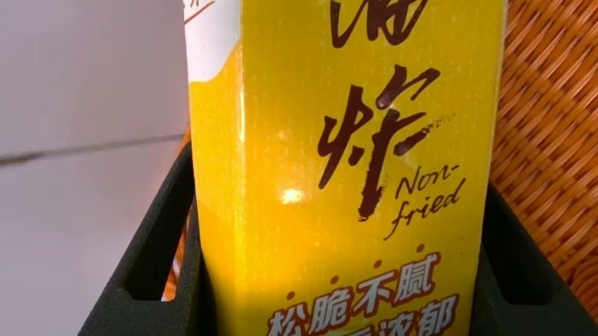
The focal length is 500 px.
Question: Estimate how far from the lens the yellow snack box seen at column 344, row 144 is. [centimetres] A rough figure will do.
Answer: ~7 centimetres

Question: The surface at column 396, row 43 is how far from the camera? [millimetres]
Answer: ~74 millimetres

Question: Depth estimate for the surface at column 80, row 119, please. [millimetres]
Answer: ~194 millimetres

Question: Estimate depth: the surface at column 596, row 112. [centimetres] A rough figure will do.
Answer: ~20 centimetres

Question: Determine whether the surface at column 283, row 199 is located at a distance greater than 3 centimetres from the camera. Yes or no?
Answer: yes

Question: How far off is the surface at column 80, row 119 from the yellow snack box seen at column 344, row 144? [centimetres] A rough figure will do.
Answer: ~15 centimetres

